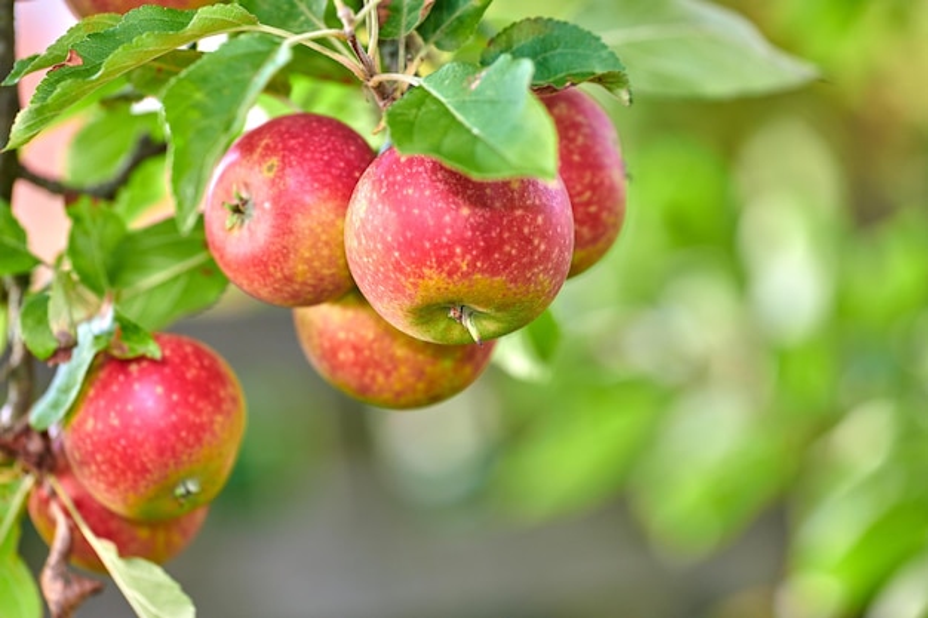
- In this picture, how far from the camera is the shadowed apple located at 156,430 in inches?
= 25.7
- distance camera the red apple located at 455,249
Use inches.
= 22.0
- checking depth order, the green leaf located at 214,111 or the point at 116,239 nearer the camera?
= green leaf located at 214,111
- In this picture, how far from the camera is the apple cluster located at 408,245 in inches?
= 22.1
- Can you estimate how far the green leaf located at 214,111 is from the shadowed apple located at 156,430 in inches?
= 6.0
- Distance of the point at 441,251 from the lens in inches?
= 22.0
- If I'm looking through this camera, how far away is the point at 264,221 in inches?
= 24.0
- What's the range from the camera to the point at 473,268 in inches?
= 22.1
